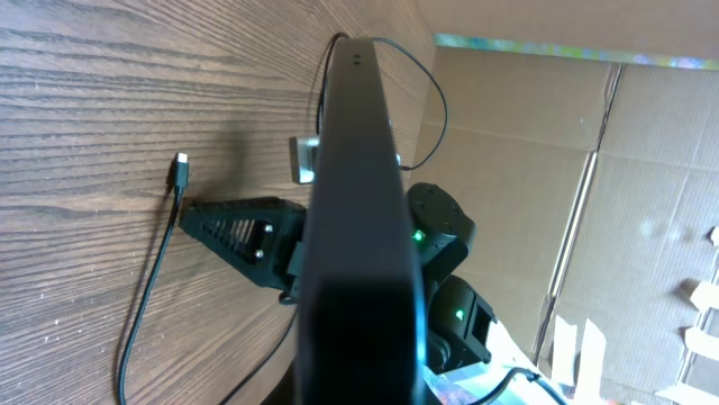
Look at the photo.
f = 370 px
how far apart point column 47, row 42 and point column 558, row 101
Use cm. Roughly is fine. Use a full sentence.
From point column 47, row 42 to point column 558, row 101 it is 99 cm.

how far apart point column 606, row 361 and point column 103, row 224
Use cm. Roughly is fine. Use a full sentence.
From point column 606, row 361 to point column 103, row 224 it is 111 cm.

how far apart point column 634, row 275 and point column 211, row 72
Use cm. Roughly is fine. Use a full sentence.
From point column 634, row 275 to point column 211, row 72 it is 101 cm.

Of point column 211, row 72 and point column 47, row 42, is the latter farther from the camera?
No

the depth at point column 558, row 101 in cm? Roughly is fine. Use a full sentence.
The range from the camera to point column 558, row 101 is 91 cm.

